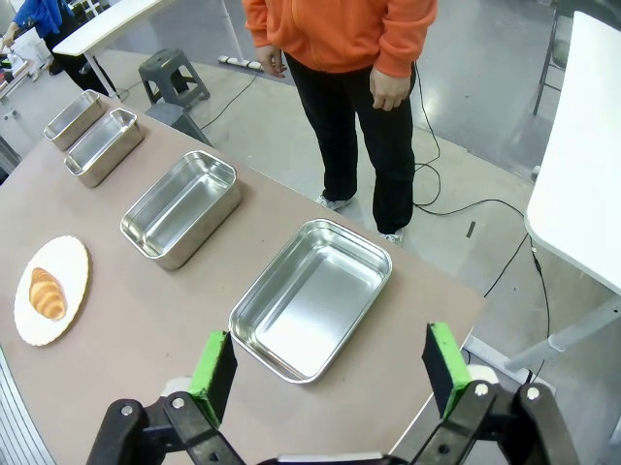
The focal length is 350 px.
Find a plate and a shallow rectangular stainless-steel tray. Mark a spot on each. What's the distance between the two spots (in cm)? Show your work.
Plate: at (63, 257), depth ~ 55.1 cm
Shallow rectangular stainless-steel tray: at (305, 305), depth ~ 43.8 cm
Offset across the image ~ 46.6 cm
Depth offset = 55.1 - 43.8 = 11.3 cm
Straight-line distance = sqrt(offset across the image**2 + depth offset**2) = sqrt(46.6**2 + 11.3**2) = 48.0 cm
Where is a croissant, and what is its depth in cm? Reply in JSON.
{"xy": [46, 294], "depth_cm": 47.0}
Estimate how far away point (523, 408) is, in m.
0.078
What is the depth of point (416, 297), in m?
0.418
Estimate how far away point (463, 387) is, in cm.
9.4
